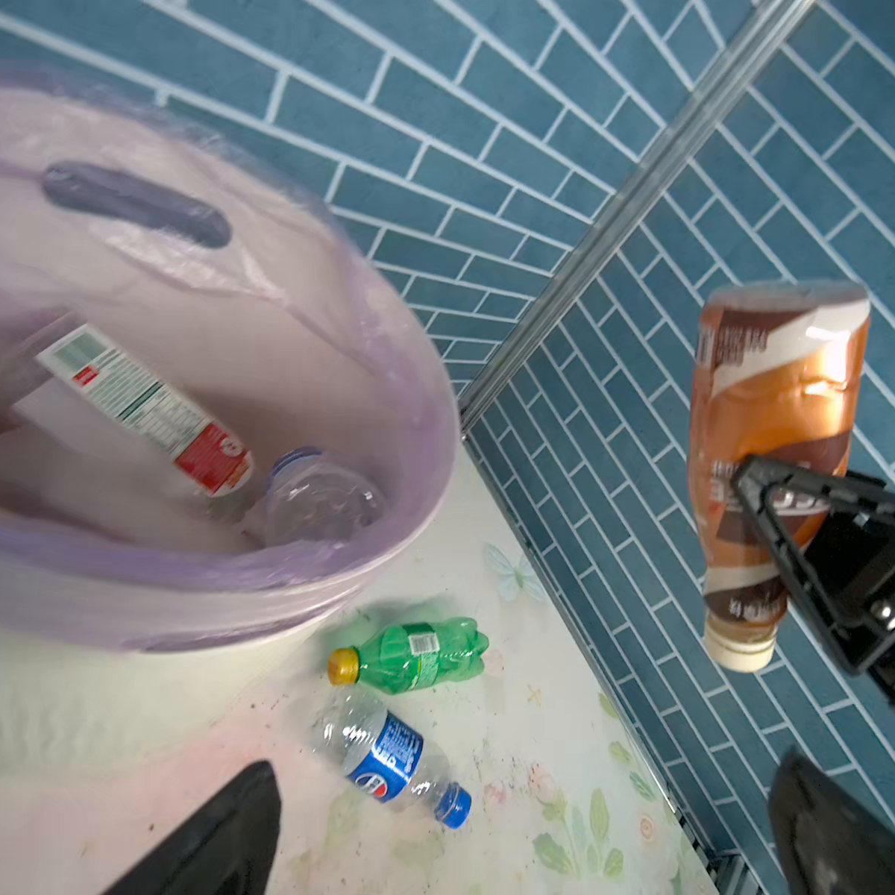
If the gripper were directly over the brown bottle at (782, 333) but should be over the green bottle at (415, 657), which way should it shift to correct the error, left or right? left
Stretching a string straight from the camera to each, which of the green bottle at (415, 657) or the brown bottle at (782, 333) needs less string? the brown bottle
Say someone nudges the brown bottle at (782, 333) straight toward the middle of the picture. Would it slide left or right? left
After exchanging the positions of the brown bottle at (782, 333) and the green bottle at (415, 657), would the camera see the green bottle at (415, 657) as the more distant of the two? no
